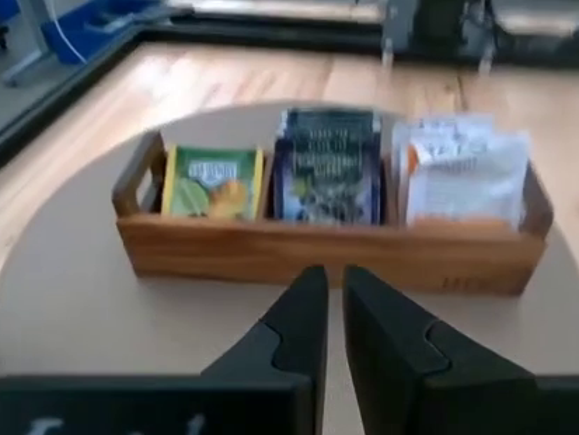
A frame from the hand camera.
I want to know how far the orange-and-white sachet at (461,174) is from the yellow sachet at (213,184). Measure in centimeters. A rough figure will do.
15
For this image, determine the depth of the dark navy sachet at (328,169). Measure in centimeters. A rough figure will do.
28
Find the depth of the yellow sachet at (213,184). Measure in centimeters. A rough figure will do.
29
